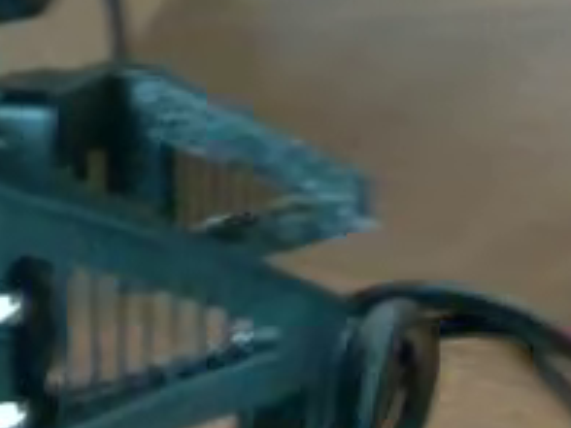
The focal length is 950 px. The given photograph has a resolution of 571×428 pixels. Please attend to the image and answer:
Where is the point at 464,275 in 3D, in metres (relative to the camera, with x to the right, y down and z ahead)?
(0.100, 0.034, 0.524)

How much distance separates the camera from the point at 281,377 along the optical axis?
0.17 meters

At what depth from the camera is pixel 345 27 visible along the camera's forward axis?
804 mm

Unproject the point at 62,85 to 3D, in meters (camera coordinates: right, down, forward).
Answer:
(-0.055, -0.032, 0.239)

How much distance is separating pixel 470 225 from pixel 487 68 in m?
0.14

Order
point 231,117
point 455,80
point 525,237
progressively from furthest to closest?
1. point 455,80
2. point 525,237
3. point 231,117

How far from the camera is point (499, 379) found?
1.517 ft

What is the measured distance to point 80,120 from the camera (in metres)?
0.24

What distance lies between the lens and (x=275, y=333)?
17.3cm

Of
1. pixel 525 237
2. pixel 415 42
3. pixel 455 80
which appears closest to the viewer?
pixel 525 237

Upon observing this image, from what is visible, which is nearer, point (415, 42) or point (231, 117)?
point (231, 117)

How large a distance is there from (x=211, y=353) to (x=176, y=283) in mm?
19

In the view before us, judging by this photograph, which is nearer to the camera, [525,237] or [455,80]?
[525,237]

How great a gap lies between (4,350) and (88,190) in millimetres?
32

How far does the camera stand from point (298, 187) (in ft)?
0.87

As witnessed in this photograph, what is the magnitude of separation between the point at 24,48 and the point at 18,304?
0.89 meters

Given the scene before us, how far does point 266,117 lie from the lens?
2.567 ft

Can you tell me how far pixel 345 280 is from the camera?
584 mm

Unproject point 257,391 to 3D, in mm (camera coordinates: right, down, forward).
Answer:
(-5, 32, 174)

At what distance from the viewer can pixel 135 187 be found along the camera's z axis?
0.27m

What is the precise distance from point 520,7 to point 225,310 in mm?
552

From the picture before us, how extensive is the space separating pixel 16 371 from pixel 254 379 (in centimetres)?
4.2
